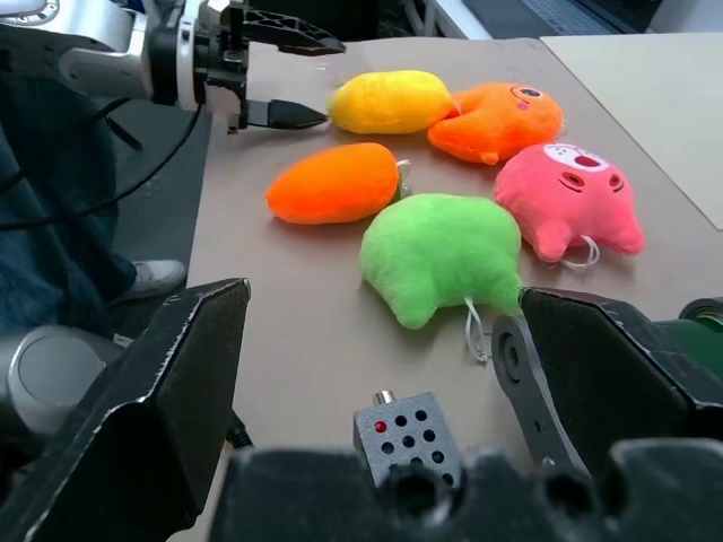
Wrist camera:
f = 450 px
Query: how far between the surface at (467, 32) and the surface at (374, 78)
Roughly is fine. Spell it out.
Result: sixty centimetres
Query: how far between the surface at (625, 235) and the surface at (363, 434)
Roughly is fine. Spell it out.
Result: twenty-two centimetres
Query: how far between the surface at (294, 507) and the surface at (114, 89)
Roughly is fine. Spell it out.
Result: thirty-six centimetres
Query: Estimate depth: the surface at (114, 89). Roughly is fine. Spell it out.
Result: thirty-two centimetres
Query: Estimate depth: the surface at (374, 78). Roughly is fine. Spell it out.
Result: thirty-eight centimetres
